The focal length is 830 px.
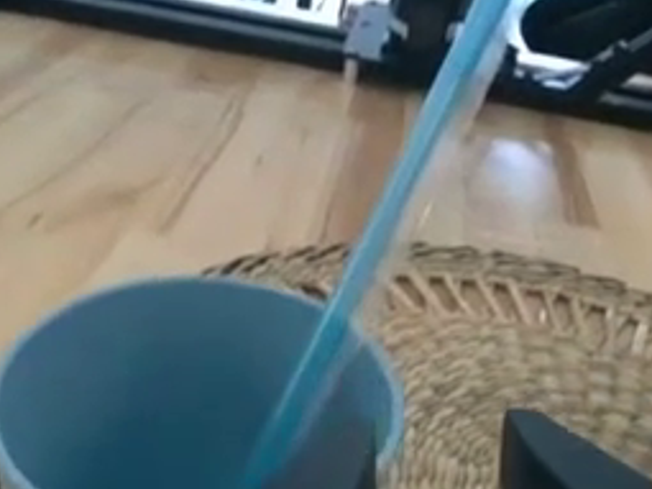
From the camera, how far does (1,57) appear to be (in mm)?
632

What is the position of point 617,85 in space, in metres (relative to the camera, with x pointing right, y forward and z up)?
(0.246, 0.695, 0.133)

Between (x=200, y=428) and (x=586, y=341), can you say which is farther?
(x=586, y=341)

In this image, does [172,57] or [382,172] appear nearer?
[382,172]

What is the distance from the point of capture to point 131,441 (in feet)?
0.644

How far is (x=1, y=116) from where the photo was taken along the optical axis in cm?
53.8

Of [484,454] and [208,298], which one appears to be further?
[484,454]

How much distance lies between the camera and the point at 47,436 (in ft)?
0.566

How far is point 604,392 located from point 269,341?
21.5cm

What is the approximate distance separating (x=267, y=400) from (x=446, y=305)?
0.717ft

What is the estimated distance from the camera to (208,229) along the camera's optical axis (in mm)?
448

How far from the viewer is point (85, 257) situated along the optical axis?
406 millimetres

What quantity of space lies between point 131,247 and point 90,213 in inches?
1.57

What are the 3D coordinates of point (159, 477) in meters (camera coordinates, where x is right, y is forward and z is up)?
(-0.041, 0.204, -0.058)

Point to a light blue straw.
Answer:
[397, 193]

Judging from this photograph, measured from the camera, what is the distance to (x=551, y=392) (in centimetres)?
34.9

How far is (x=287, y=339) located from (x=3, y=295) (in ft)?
0.724

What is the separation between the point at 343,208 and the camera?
0.492 meters
